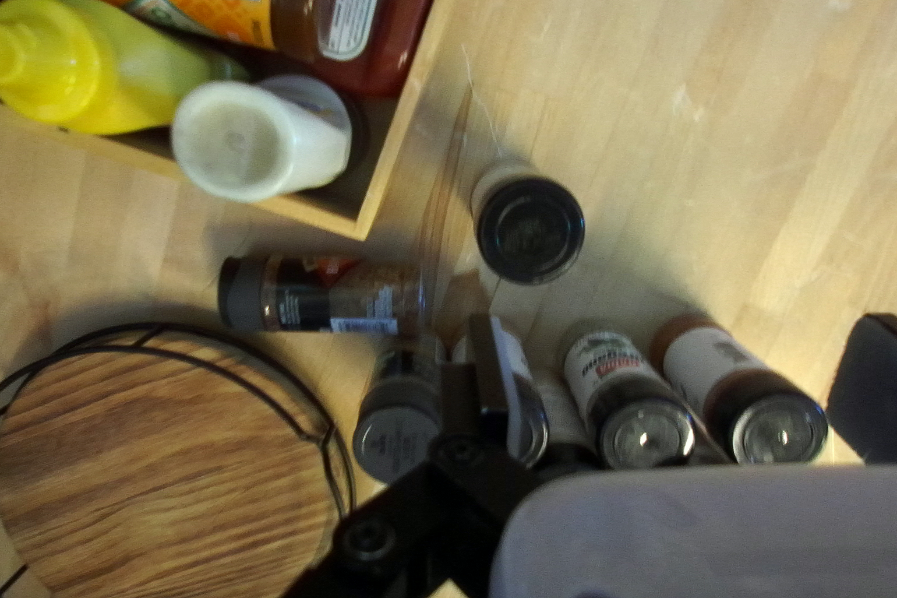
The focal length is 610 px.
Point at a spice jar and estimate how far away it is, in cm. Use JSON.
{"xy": [636, 415], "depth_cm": 27.0}
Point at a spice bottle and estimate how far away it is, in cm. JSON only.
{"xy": [764, 419], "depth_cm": 26.8}
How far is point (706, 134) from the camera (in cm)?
33.9
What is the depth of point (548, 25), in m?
0.33
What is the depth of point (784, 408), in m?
0.27
